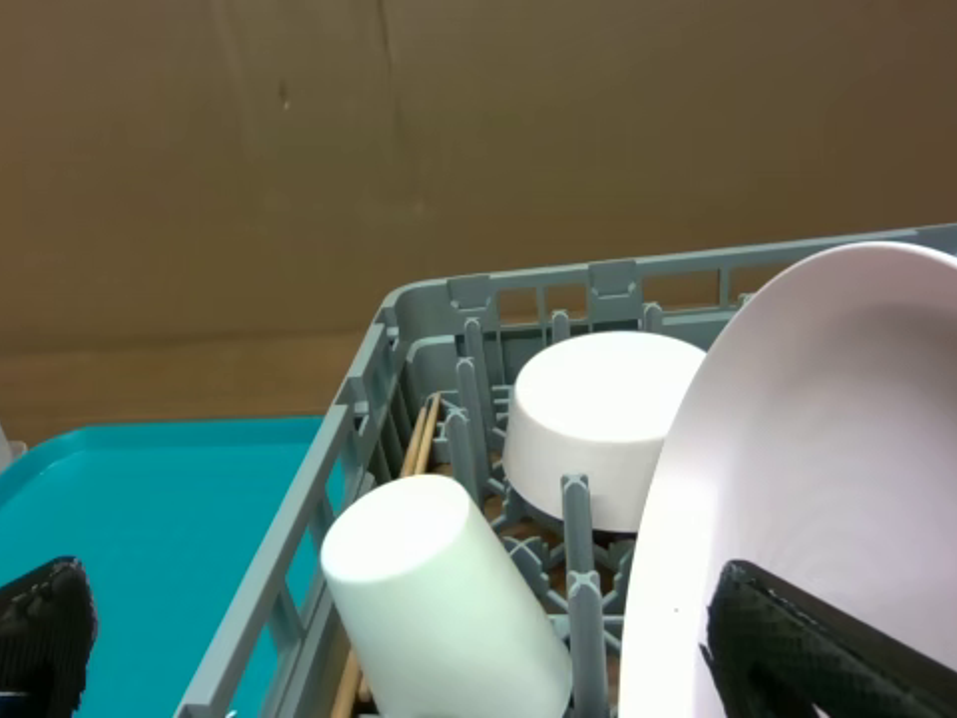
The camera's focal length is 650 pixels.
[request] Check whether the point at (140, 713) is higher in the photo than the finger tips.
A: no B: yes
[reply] A
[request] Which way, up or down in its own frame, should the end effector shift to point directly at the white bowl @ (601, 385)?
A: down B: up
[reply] A
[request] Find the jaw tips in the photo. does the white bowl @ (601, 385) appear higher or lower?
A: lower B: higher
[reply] B
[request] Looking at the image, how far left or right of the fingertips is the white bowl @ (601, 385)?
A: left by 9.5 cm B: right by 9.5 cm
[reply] B
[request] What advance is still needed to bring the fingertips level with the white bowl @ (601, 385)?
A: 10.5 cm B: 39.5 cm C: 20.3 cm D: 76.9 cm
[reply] C
